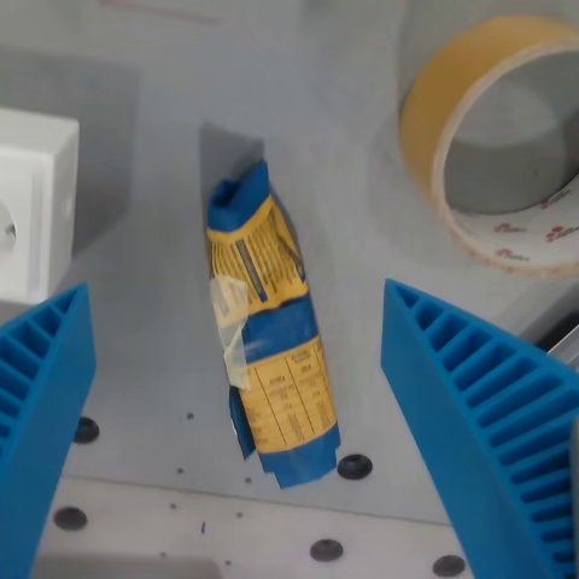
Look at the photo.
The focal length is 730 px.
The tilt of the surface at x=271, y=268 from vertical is 60 deg.
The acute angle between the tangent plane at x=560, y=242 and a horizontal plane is 88 deg.
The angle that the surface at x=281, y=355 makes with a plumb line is 82 deg.
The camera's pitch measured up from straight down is 28 deg.
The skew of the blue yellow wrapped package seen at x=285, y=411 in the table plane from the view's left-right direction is 79 deg.
